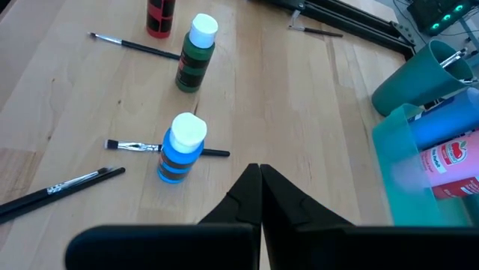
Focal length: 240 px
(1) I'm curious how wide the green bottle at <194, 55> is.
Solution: Best guess: 32 mm.
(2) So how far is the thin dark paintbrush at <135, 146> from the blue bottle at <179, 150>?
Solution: About 98 mm.
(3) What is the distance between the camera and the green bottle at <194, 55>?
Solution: The green bottle at <194, 55> sits about 261 mm away.
